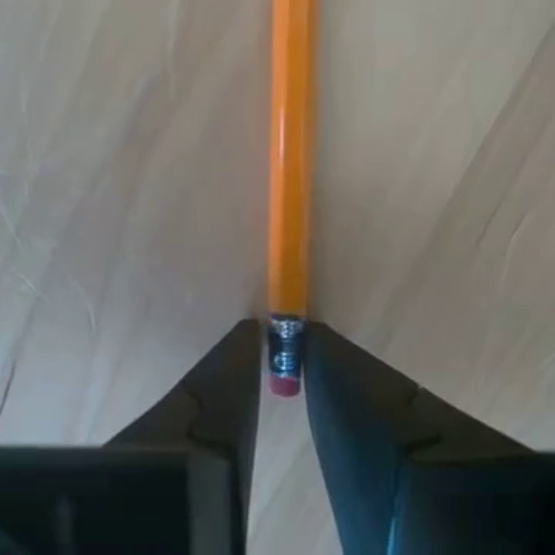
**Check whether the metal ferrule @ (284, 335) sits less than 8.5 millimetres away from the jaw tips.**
no

